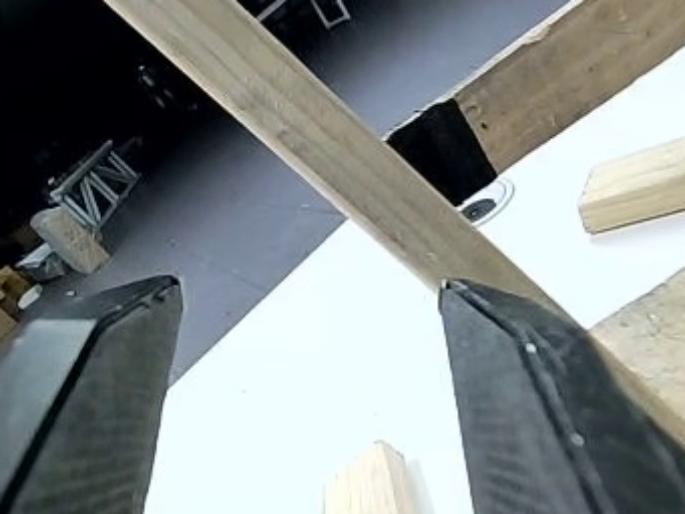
Operator: Looking at this photo, what's the depth of the surface at x=567, y=211?
Robot: 35.0 cm
Operator: depth from camera for the surface at x=155, y=372
Robot: 8.7 cm
Operator: What distance separates the surface at x=440, y=247 from the camera?
Robot: 14.7 cm
Operator: Is it more than 20 cm from the camera to the surface at x=107, y=380?
Robot: no
